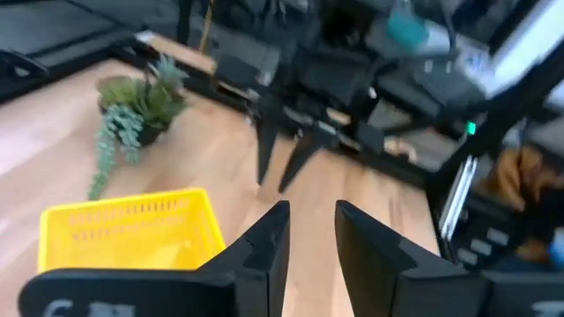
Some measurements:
[request] Would the gripper still be short of the small potted plant @ (x=132, y=111) after advancing 63 cm in the direction it points?
[reply] no
[request] Would the gripper still be short of the yellow basket @ (x=123, y=233) after advancing 30 cm in the direction it points?
[reply] no
[request] Please report the left/right offset of the small potted plant @ (x=132, y=111) from the gripper. (Unit: cm) Number only. Use signs: + is left.
[reply] 22.0
[request] Relative to where the hand is now, is the yellow basket @ (x=123, y=233) left or right?
[reply] left
